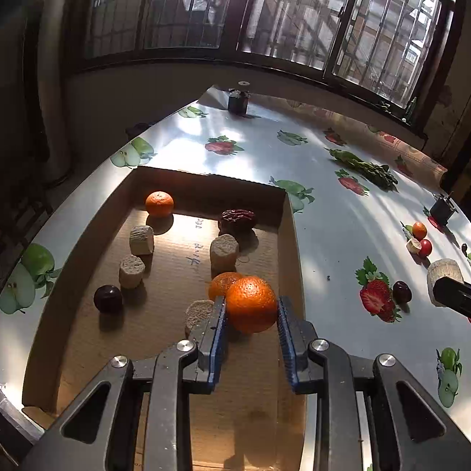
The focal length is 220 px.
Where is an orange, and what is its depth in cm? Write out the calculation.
Position in the image: (251, 303)
Edges: (249, 275), (253, 333)
Size in pixels = √((253 − 249)² + (333 − 275)²) = 58 px
Physical size ≈ 3.1 cm
Distance from the camera = focal length × physical size ÷ size in pixels = 220 × 3.1 ÷ 58 = 11.8 cm
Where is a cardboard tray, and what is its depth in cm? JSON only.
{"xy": [196, 250], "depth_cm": 22.6}
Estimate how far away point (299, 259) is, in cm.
20.2
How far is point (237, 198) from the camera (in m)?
0.274
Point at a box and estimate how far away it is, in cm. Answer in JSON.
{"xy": [290, 254], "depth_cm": 22.1}
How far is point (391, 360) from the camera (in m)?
0.063
